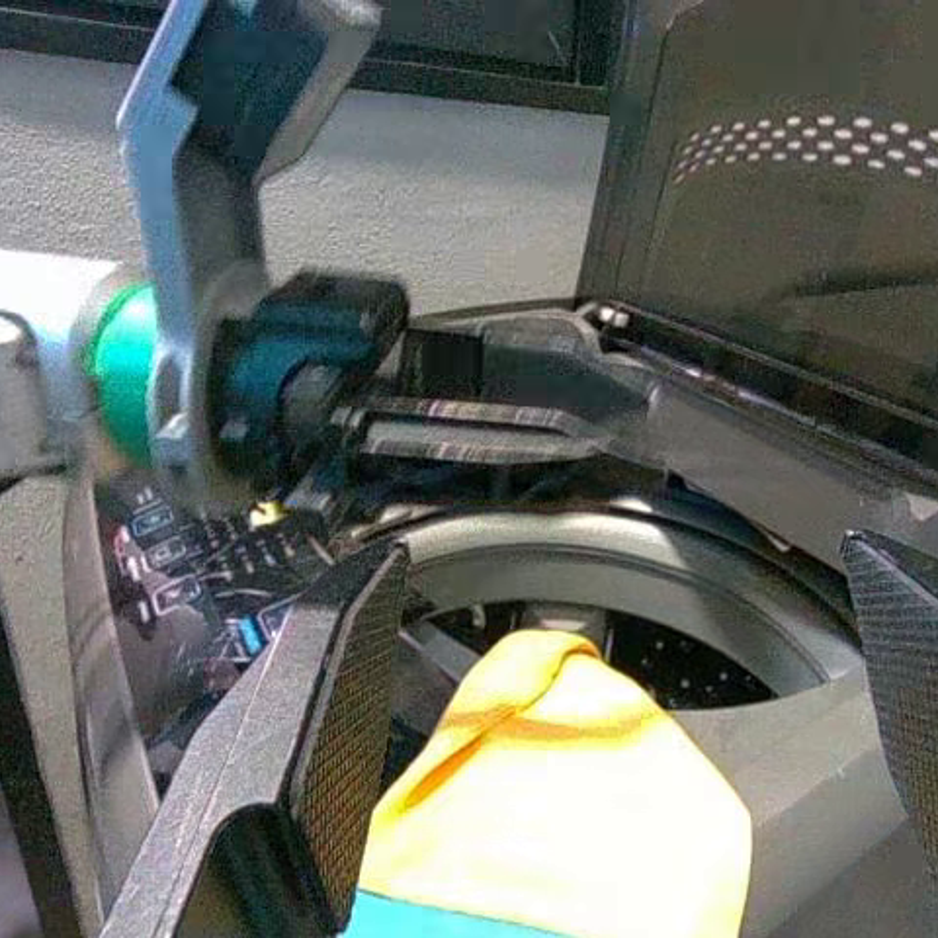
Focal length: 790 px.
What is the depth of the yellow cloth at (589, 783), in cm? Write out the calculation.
Real span ≈ 8.4 cm
Endpoints: (393, 783), (727, 783)
Span in the image = 727 - 393 = 334 px
Depth = focal length × real span / span in the image = 790 × 8.4 / 334 = 19.9 cm
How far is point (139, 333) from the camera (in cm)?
18.3
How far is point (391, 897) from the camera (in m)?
0.172
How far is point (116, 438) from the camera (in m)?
0.192
